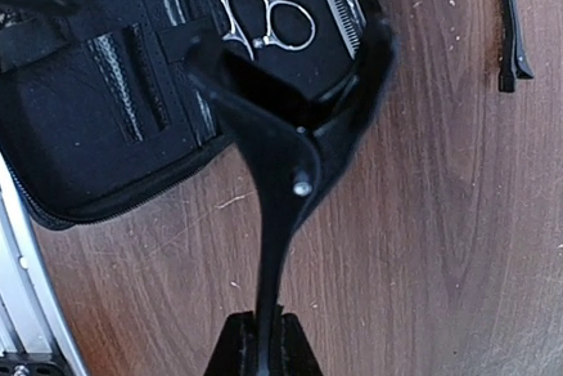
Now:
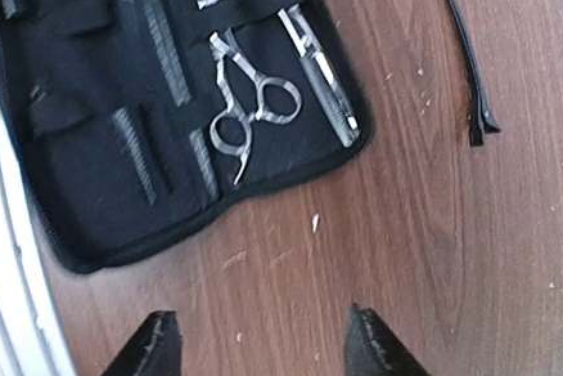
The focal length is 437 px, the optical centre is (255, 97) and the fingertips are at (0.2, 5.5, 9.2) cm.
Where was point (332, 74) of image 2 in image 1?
out of view
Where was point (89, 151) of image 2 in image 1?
[66, 85]
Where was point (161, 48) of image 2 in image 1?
out of view
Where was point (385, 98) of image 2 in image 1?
[411, 28]
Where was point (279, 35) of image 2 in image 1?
out of view
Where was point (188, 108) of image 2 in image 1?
[183, 33]
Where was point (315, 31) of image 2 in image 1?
out of view
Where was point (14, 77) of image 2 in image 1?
out of view
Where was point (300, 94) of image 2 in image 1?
[315, 19]
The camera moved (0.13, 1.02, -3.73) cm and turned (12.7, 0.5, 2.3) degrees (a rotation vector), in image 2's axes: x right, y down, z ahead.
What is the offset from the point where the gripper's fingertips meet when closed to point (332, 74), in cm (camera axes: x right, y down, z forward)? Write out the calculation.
Same point in image 1: out of view, so can't triangulate
Estimated depth ~ 26.6 cm
Right of the camera = (x - centre x) * depth / focal length = (332 - 255) * 26.6 / 437 = 4.7 cm
Down from the camera = (y - centre y) * depth / focal length = (74 - 97) * 26.6 / 437 = -1.4 cm
From the fingertips = (right, down, depth) - fingertips = (4.7, -1.4, 26.6) - (0.2, 5.5, 9.2) = (4.5, -6.9, 17.4) cm
Between the fingers? no
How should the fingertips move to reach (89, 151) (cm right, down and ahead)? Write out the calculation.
Same point in image 1: (66, 85)
Lens distortion: too large to triangulate
Estimated depth ~ 21.7 cm
Right of the camera ~ -8.7 cm
Down from the camera ~ 2.8 cm
From the fingertips = (right, down, depth) - fingertips = (-8.7, 2.8, 21.7) - (0.2, 5.5, 9.2) = (-8.9, -2.7, 12.5) cm
Between the fingers? no
